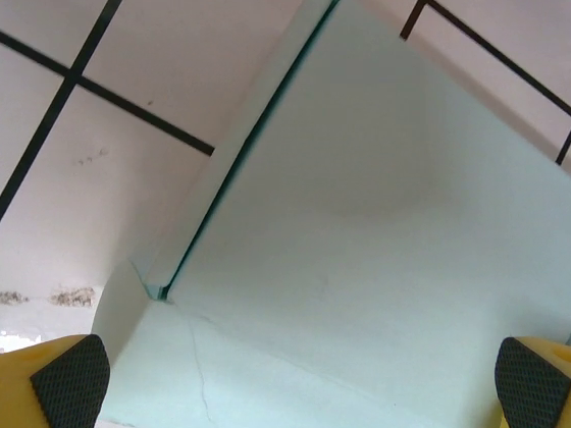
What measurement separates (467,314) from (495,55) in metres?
0.116

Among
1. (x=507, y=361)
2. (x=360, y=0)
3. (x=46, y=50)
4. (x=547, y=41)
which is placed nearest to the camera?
(x=507, y=361)

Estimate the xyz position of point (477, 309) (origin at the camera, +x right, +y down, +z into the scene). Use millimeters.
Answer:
(68, 34, 140)

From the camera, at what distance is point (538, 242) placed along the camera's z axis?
143mm

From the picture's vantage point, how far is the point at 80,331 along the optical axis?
150 mm

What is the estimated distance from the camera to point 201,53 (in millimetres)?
148

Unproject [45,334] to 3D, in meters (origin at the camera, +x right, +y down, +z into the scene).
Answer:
(-0.087, 0.044, 0.147)

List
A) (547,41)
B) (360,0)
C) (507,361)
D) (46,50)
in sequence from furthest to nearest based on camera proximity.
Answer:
(547,41) > (360,0) > (46,50) > (507,361)

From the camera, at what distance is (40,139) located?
0.140 meters

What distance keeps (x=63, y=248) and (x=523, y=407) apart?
146 mm

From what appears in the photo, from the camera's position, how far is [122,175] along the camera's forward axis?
14.7cm

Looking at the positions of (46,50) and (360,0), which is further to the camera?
(360,0)

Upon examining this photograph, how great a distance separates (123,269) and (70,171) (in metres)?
0.039

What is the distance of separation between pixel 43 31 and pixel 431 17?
149 millimetres

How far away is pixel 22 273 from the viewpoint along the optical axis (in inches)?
5.64

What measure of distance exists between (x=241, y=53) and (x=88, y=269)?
0.098m

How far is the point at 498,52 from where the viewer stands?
17.6cm

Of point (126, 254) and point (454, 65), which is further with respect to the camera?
point (454, 65)

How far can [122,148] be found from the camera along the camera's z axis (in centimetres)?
14.6

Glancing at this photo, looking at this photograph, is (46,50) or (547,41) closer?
(46,50)

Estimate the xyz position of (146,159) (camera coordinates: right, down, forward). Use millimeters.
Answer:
(-51, -20, 148)

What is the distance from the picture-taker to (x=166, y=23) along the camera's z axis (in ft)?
0.474
